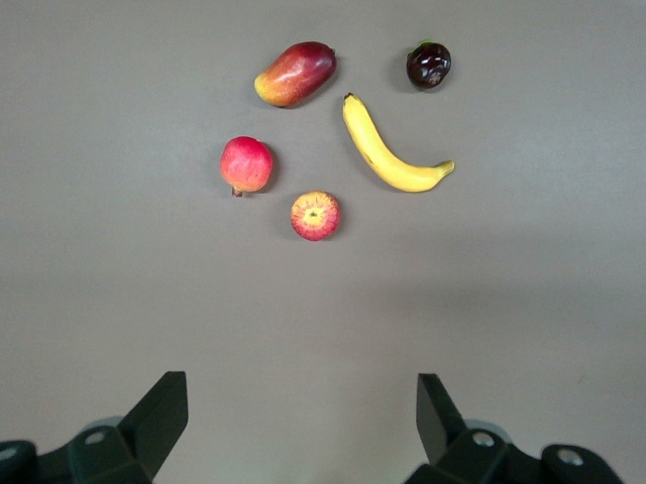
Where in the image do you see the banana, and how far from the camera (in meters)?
(388, 156), 0.568 meters

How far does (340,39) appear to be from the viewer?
0.580m

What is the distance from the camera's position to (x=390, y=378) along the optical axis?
658mm

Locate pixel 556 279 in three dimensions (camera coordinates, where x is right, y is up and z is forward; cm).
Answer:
(36.5, -5.3, 61.5)

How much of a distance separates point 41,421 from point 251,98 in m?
0.694

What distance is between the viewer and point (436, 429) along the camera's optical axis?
124mm

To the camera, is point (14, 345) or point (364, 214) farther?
point (14, 345)

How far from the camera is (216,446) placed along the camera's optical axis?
70.0cm

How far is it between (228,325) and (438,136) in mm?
455

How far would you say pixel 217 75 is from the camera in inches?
23.55

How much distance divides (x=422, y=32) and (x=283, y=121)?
0.243 meters

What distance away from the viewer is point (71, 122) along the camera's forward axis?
62.3 cm

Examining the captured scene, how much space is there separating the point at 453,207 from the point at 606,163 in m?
0.233

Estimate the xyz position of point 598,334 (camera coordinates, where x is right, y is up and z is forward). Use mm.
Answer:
(438, -142, 624)

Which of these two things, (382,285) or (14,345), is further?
(14,345)

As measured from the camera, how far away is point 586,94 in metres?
0.570

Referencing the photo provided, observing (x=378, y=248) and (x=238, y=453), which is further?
(x=238, y=453)

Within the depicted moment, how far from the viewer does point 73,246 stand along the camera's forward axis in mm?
655
